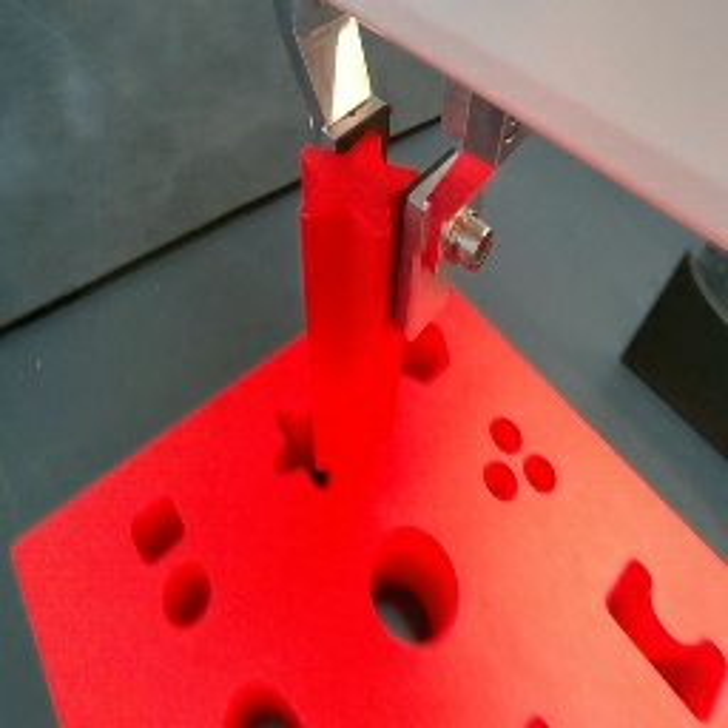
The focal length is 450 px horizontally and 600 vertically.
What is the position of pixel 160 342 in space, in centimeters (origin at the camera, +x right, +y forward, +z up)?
(-12.8, 29.2, 1.2)

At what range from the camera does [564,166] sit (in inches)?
17.38

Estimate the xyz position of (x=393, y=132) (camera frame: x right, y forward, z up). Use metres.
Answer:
(0.037, 0.429, 0.170)

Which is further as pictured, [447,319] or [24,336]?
[24,336]

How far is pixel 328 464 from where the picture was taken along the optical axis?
0.18m

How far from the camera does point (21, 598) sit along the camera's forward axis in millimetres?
210

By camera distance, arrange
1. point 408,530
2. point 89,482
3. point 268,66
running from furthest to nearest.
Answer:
1. point 268,66
2. point 89,482
3. point 408,530

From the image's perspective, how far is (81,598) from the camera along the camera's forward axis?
166mm

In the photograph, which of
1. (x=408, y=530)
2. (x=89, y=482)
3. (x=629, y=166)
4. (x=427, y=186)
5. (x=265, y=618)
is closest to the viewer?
(x=629, y=166)

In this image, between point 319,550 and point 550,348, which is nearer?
point 319,550

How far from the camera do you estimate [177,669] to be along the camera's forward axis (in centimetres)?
15.7

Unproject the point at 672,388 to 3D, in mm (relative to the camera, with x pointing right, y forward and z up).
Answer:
(211, 294, -11)

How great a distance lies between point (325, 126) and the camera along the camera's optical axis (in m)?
0.13

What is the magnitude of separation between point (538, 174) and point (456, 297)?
23.3cm

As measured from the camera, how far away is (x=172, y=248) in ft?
1.10

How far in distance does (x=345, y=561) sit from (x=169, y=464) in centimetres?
8.4

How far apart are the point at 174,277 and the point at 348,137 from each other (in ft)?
0.77

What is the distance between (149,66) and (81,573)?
0.871 feet

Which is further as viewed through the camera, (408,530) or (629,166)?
(408,530)

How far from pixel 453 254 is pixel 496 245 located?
0.28m

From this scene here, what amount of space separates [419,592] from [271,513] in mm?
77

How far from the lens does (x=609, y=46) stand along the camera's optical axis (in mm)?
62

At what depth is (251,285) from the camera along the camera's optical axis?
32.4cm
